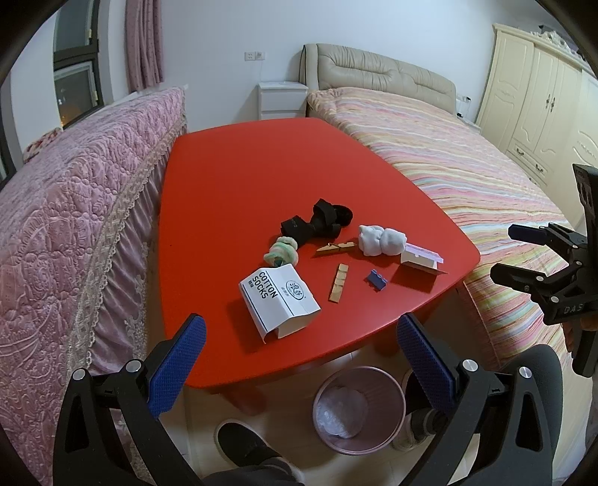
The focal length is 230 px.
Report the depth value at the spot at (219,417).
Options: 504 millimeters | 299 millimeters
504 millimeters
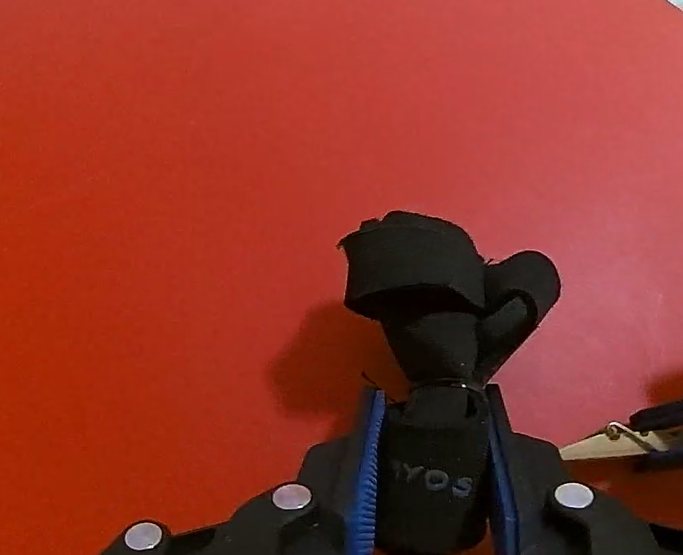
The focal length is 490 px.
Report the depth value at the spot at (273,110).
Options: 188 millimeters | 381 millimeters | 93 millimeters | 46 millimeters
188 millimeters
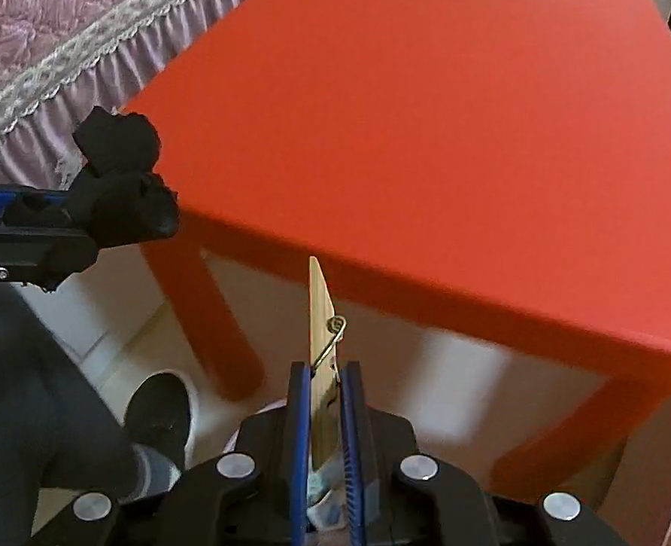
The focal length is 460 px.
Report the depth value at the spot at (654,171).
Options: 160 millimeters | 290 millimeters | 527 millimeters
290 millimeters
